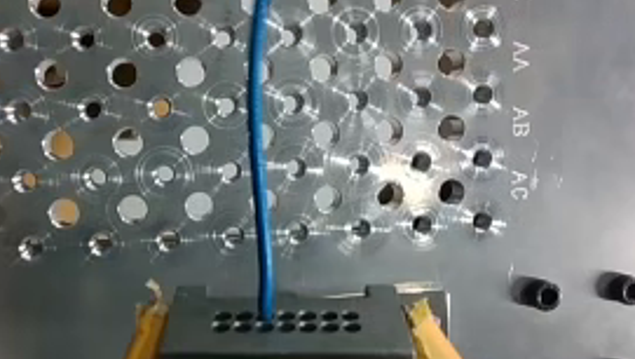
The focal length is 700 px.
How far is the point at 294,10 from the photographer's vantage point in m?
0.215

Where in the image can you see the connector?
[284,336]

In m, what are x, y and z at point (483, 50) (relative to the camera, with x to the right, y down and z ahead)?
(0.051, -0.040, 0.227)

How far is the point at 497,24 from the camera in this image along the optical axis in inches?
8.95

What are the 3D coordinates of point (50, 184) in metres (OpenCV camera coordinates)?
(-0.079, 0.001, 0.204)

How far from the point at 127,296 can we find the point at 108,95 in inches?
2.38

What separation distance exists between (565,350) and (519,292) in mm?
27

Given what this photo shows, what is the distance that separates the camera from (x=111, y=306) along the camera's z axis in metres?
0.209

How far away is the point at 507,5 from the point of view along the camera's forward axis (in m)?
0.227

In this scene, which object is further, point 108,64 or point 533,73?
point 533,73

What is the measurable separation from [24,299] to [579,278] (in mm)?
177

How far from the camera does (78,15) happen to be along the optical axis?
0.203m

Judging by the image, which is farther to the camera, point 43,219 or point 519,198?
point 519,198

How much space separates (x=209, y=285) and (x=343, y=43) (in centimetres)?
8.4

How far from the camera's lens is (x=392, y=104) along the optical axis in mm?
222

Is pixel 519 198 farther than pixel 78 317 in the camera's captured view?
Yes

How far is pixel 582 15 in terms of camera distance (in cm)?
23.2

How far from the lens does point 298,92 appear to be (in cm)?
21.7
